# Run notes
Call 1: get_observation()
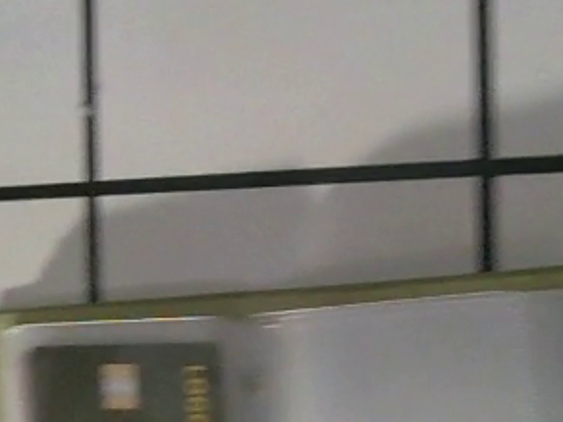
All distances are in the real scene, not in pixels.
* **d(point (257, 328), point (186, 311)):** 1.9 centimetres
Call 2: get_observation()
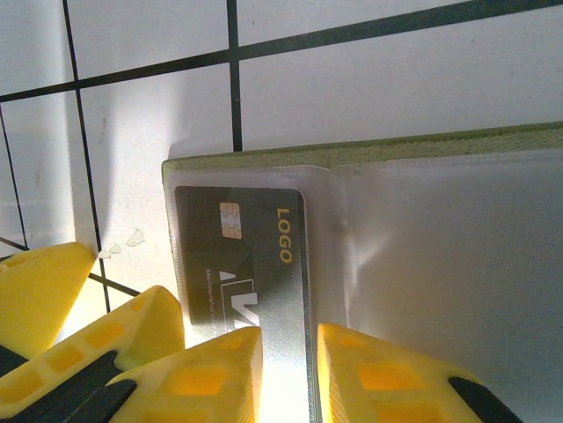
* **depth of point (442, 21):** 7.5 centimetres
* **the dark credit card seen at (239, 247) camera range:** 11.6 centimetres
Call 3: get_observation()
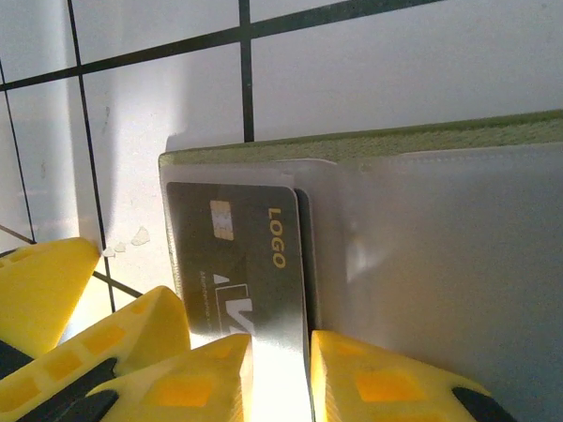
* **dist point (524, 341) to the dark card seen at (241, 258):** 6.7 centimetres
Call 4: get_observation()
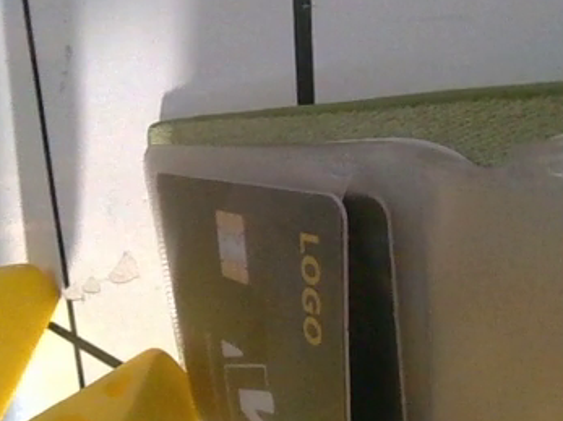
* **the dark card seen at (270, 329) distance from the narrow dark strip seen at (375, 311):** 1.8 centimetres
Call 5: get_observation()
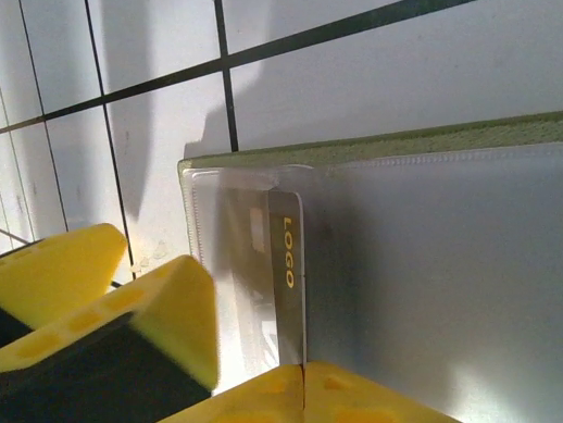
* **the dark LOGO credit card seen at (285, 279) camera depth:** 12.1 centimetres
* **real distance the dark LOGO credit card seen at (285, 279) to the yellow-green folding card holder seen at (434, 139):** 5.6 centimetres
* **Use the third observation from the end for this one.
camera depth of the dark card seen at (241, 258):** 10.3 centimetres
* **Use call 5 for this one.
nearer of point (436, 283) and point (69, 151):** point (436, 283)
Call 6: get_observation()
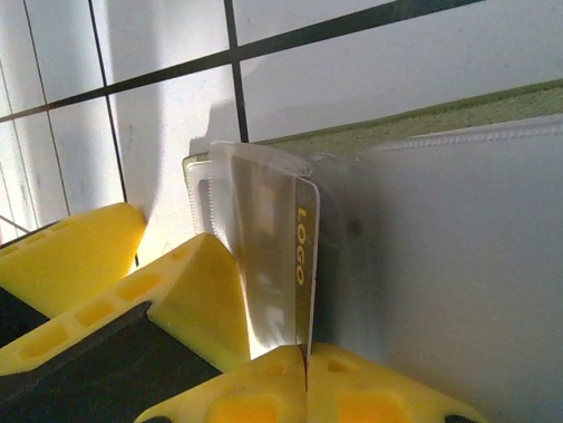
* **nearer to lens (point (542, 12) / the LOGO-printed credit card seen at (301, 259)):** point (542, 12)
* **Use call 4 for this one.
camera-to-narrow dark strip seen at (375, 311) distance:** 9.3 centimetres
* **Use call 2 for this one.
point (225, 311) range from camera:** 12.6 centimetres
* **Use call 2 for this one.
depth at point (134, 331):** 10.8 centimetres
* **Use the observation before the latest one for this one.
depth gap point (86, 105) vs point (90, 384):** 12.6 centimetres
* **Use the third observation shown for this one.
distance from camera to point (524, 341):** 7.2 centimetres
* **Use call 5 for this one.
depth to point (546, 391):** 8.1 centimetres
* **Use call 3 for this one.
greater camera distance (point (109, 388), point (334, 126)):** point (334, 126)
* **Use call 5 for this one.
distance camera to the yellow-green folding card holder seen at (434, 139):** 8.8 centimetres
